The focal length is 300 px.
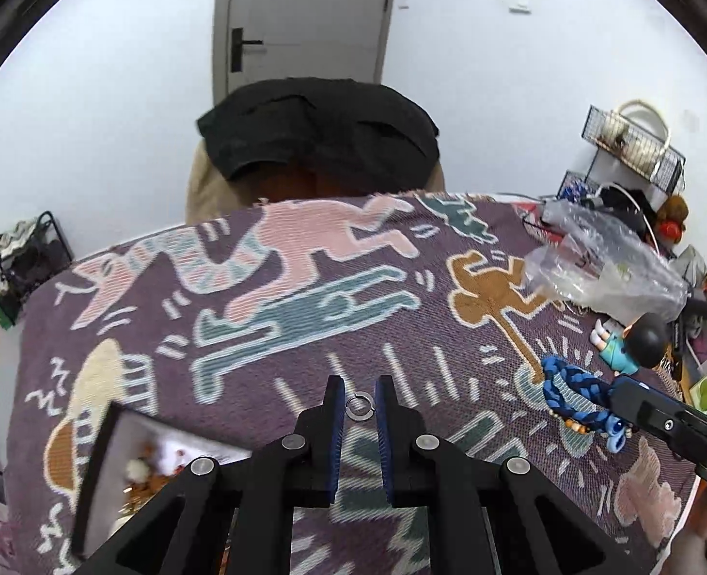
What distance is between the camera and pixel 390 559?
0.130 meters

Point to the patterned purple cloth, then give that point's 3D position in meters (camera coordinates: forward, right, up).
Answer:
(307, 319), at (0.270, -0.042, -0.029)

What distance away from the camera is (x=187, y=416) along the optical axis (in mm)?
188

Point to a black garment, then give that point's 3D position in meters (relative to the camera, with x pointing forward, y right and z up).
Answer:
(317, 135), at (0.504, -0.068, 0.284)

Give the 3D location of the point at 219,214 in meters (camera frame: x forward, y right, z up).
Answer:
(0.474, -0.232, 0.130)

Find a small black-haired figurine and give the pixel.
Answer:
(636, 343)

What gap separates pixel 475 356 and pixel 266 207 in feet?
0.943

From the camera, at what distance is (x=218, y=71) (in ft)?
3.334

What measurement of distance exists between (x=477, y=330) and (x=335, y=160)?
407 mm

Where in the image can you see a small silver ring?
(359, 405)

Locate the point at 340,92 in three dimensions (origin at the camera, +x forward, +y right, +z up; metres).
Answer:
(0.511, -0.028, 0.394)

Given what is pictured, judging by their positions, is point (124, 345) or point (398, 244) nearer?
point (124, 345)

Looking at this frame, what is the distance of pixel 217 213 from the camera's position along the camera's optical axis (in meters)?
0.473

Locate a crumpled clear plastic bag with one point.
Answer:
[603, 271]

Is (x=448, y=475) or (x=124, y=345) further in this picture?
(x=124, y=345)

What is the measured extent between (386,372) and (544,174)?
0.888m

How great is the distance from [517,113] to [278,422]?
1.074m

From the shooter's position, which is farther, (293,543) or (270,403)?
(270,403)

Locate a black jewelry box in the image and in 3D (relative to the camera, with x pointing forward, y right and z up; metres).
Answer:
[128, 470], at (0.127, -0.152, -0.117)

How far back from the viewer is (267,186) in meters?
0.500

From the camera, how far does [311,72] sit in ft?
4.013

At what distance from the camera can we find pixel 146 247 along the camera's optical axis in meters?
0.297

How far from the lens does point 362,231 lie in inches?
14.94
